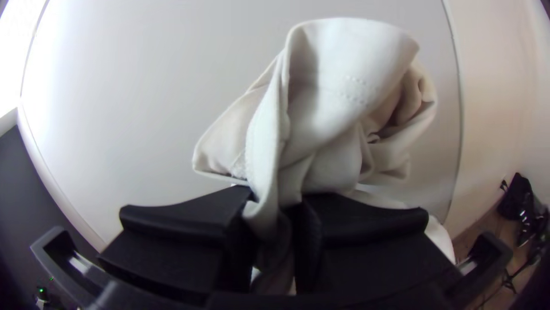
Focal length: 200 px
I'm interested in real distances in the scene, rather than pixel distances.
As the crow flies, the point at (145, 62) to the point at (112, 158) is 32.9 centimeters.
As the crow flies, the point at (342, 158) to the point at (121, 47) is 48.5 centimeters.
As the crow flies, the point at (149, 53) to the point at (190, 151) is 23.5 centimeters.
